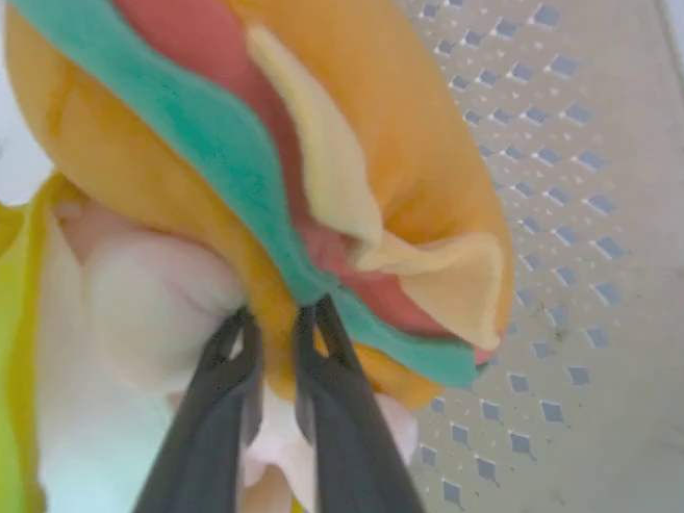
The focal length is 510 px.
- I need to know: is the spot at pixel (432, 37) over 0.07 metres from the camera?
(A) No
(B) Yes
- B
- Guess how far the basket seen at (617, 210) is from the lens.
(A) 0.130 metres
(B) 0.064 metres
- A
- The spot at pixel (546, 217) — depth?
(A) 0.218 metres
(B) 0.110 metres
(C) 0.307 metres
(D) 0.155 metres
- D
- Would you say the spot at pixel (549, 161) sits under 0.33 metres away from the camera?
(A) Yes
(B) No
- A
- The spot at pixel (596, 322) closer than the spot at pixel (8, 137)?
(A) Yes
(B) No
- A
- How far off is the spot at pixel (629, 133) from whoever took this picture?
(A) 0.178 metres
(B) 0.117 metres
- B
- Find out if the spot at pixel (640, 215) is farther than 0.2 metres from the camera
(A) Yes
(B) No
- B
